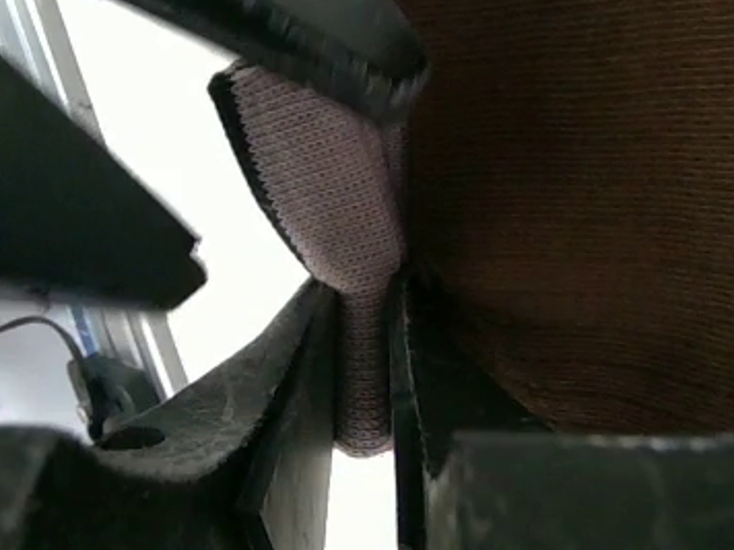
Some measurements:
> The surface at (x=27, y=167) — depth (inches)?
~4.2 in
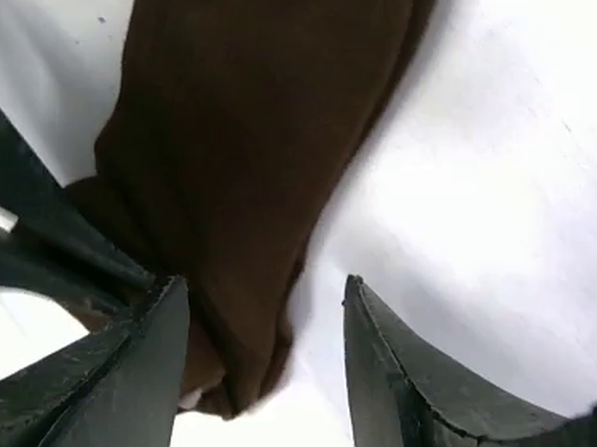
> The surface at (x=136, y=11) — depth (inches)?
~7.5 in
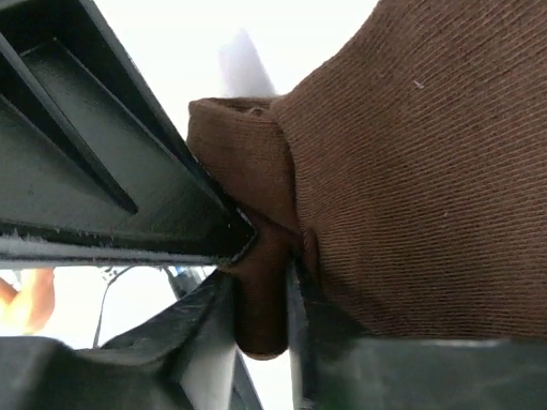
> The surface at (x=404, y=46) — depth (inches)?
~3.3 in
